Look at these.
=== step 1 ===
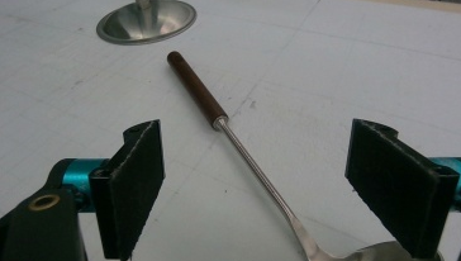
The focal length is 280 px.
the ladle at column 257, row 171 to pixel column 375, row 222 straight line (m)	0.083
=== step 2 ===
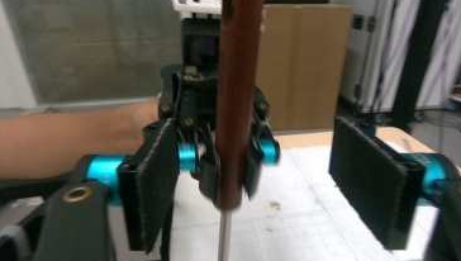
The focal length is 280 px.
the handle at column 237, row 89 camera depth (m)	0.128
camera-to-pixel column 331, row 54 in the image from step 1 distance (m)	0.317
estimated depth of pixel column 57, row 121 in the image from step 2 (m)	0.357
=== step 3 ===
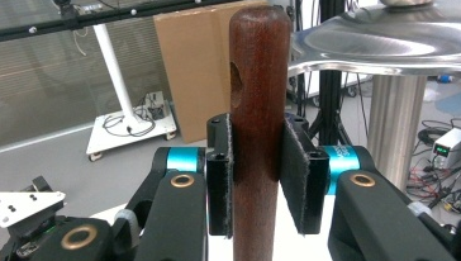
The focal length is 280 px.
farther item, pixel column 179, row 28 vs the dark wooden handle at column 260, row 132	pixel column 179, row 28
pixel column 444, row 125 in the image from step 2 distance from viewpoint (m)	2.289
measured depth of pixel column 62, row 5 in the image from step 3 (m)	0.897
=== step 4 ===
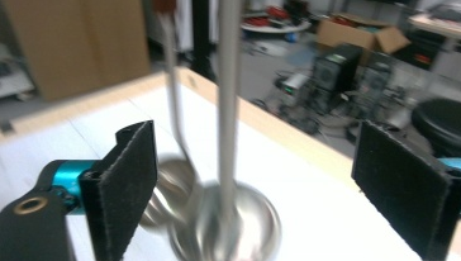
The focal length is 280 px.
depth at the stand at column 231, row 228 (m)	0.353
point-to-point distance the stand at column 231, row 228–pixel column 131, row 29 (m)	1.916
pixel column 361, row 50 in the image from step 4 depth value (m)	1.736
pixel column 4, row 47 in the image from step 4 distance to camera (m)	1.923
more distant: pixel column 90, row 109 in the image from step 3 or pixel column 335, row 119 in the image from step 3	pixel column 90, row 109 in the image from step 3
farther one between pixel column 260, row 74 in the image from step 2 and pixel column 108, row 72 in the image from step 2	pixel column 108, row 72 in the image from step 2
